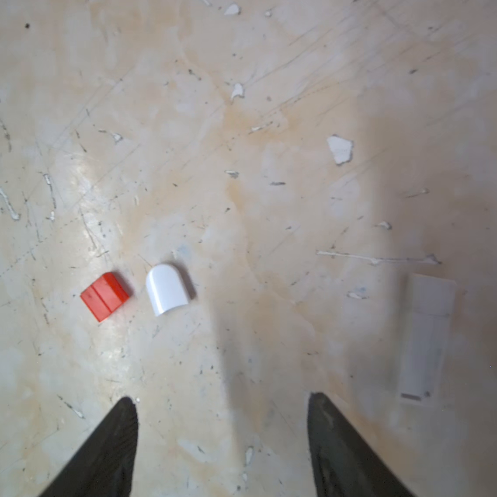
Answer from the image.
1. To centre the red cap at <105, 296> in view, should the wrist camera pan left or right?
left
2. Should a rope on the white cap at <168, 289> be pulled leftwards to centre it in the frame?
no
